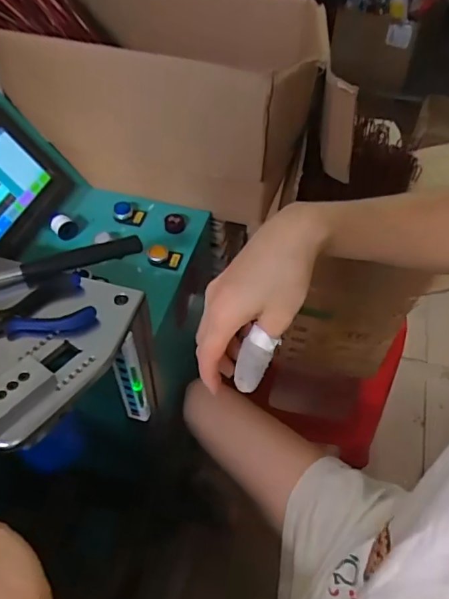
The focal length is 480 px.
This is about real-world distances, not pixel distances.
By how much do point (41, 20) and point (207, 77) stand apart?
0.31 meters

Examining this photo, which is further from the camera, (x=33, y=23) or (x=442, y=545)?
(x=33, y=23)

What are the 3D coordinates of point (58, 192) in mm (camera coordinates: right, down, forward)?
(-243, -156, 721)

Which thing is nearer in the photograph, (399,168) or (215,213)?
(215,213)

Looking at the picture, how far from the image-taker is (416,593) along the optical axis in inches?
11.12

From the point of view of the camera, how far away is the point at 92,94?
0.62 meters

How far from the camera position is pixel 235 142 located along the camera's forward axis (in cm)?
64.6

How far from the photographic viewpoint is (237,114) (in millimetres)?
620

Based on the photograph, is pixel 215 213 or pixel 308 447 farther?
pixel 215 213

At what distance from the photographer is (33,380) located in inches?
16.91

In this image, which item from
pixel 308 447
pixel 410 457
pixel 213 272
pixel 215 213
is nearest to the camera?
pixel 308 447

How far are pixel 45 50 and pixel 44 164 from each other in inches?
6.15

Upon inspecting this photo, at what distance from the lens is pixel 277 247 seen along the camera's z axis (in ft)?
1.15

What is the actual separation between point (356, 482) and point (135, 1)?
78.6 cm

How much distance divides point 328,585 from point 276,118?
0.56 meters

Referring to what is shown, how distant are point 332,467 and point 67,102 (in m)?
0.59

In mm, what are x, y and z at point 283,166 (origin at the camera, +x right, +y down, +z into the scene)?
(86, -193, 714)

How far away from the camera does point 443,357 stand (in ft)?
4.72

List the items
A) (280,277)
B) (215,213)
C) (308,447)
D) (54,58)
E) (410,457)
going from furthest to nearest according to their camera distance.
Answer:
1. (410,457)
2. (215,213)
3. (308,447)
4. (54,58)
5. (280,277)

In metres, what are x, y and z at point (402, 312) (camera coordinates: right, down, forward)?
(0.259, 0.019, 0.693)

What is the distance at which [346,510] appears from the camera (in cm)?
57.2

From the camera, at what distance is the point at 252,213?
73.2 centimetres

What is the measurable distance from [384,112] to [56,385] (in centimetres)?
206.6
